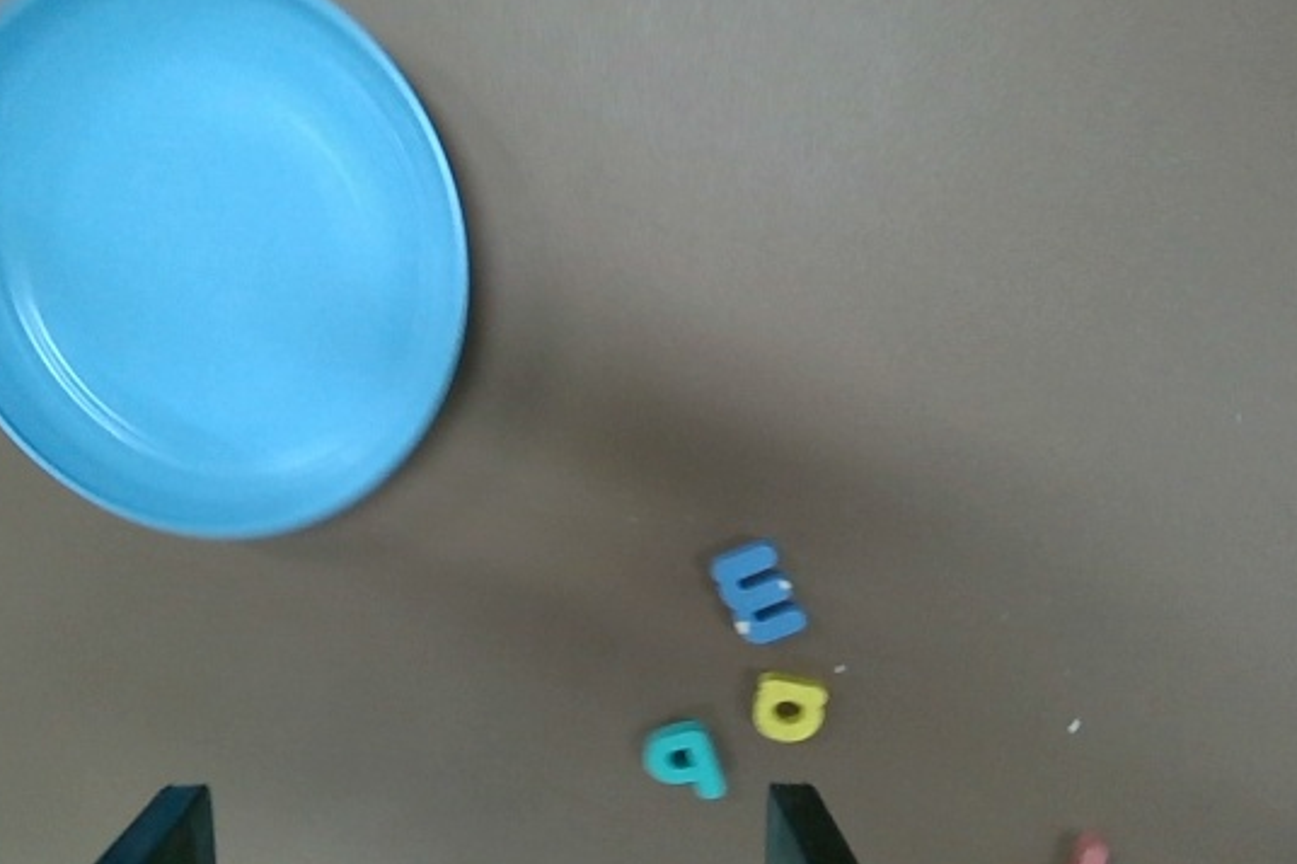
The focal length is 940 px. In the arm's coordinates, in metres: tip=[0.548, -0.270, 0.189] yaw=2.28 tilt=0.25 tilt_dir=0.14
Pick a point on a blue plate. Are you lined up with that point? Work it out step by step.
Blue plate: at (192, 223)
Going straight down, the gripper lands at: (593, 467)
Error right in the picture ≈ -0.142 m
Error up in the picture ≈ 0.089 m
Picture right, in the arm's axes = (cos(yaw), sin(yaw)) = (cos(2.28), sin(2.28)) = (-0.651, 0.759)
Picture up, in the arm's axes = (-sin(yaw), cos(yaw)) = (-0.759, -0.651)
Move = error right × picture right + error up × picture up = -0.142 × (-0.651, 0.759) + 0.089 × (-0.759, -0.651) = (0.025, -0.166) m
New position = tip + move = (0.548, -0.270) + (0.025, -0.166) = (0.573, -0.436) m
Length of the move = √(0.025² + (-0.166)²) = 0.168 m
Lined up (within 0.02 m)? 0.168 ≥ 0.02, so no
